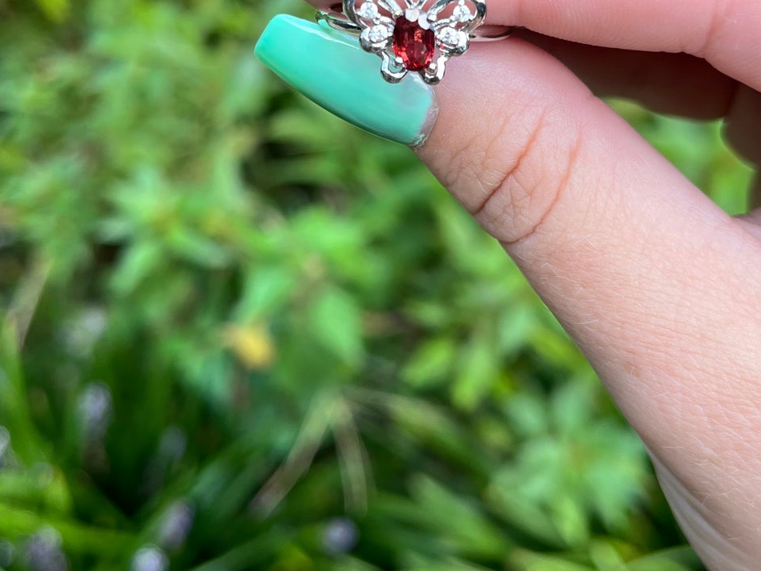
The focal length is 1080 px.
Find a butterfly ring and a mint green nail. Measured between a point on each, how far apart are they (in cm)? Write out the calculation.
Butterfly ring: pixel (412, 25), depth ≈ 11.6 cm
Mint green nail: pixel (346, 79), depth ≈ 12.4 cm
Difference in the image plane ≈ 0.9 cm
Depth difference = 12.4 - 11.6 = 0.8 cm
Distance = √(difference in the image plane² + depth difference²) = √(0.9² + 0.8²) = 1.2 cm
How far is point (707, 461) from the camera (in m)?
0.12
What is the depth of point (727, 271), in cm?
11.8
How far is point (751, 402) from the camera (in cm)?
11.5
